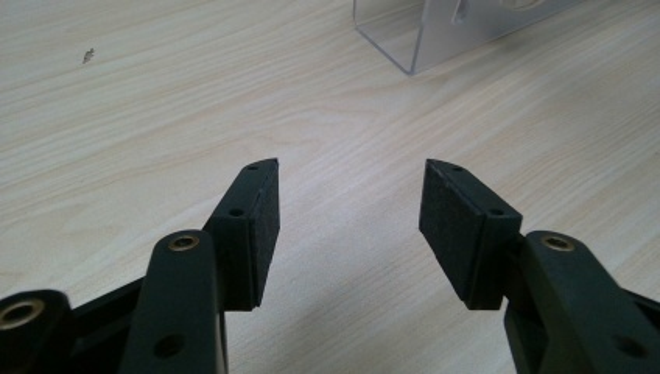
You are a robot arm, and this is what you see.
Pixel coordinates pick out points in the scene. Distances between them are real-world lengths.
What's the spatial distance between point column 324, row 285 and point column 212, row 159?

~9.0 centimetres

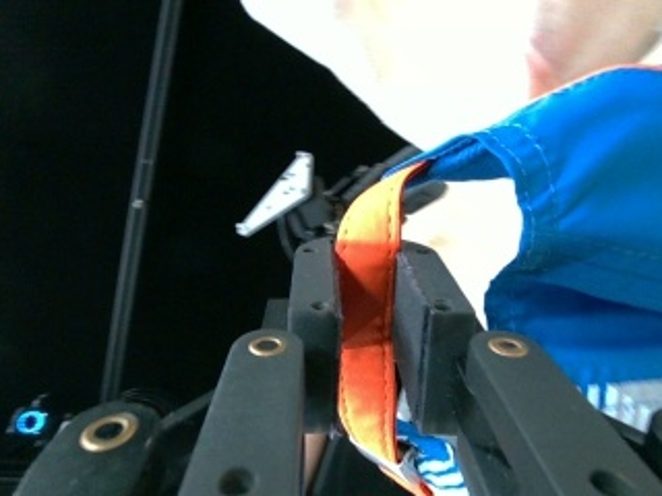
What's the spatial distance between point column 162, row 220 and point column 102, row 25?

~47.3 centimetres

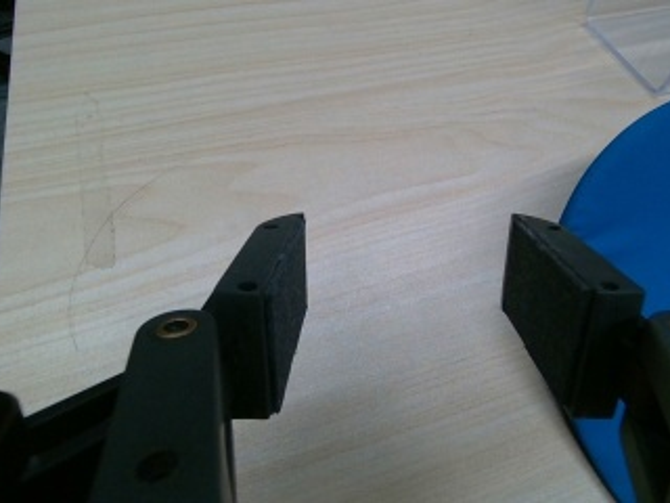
What's the spatial distance between point column 183, row 286 and point column 637, row 250?

~14.9 centimetres

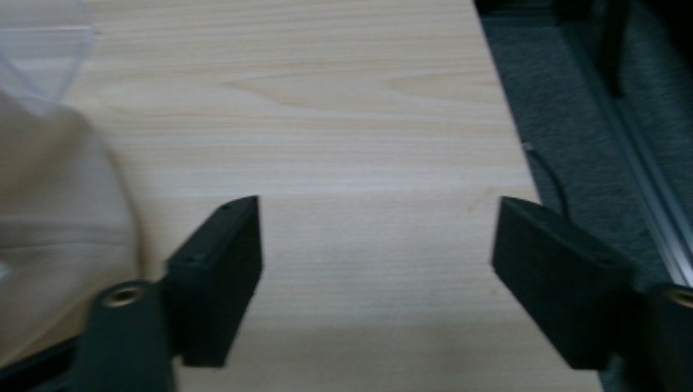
What's the spatial distance between point column 280, row 324 and point column 326, row 190?

~5.8 centimetres

